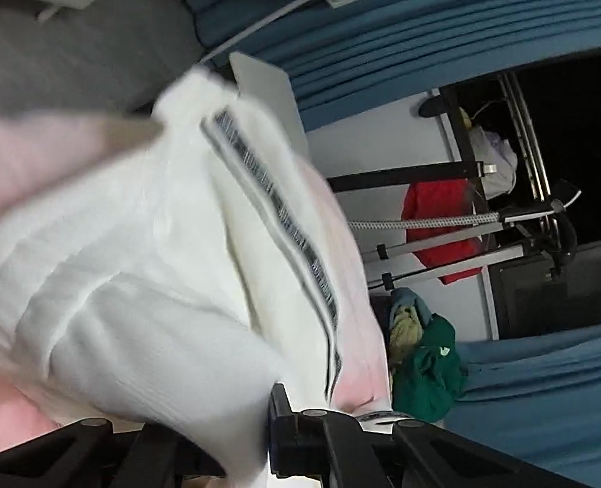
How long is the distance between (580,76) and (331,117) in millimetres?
1282

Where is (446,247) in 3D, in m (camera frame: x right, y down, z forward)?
(0.490, 0.006, 1.429)

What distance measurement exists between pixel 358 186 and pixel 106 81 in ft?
2.80

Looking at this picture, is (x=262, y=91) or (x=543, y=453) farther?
(x=543, y=453)

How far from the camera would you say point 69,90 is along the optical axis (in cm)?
108.7

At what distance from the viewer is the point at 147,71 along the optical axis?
4.783 ft

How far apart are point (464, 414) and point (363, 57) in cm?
162.2

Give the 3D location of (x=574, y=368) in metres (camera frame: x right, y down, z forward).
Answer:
(1.207, 0.497, 1.599)

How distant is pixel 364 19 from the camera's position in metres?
1.70

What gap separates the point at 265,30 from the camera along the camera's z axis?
1.81 meters

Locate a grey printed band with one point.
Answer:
[283,228]

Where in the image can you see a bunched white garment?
(129, 288)

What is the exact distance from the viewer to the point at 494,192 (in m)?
2.21

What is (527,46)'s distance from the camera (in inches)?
59.93

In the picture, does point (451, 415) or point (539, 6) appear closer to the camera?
point (539, 6)

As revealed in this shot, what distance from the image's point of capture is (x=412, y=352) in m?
1.45

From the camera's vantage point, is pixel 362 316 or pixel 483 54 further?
pixel 483 54

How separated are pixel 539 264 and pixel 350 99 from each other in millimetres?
1123

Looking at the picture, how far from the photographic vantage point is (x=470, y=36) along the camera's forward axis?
1.59 metres
